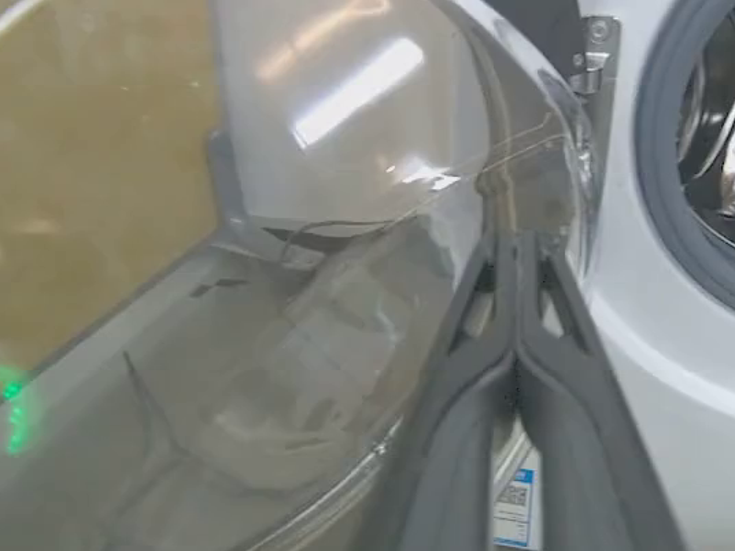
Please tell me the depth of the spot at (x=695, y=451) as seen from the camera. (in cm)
53.2 cm
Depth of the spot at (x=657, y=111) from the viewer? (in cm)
42.0 cm
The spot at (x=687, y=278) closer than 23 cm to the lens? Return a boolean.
False
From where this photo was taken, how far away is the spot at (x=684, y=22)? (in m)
0.383 m
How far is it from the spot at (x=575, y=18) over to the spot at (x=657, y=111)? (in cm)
12.4 cm
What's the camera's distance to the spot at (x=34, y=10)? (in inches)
8.4 in
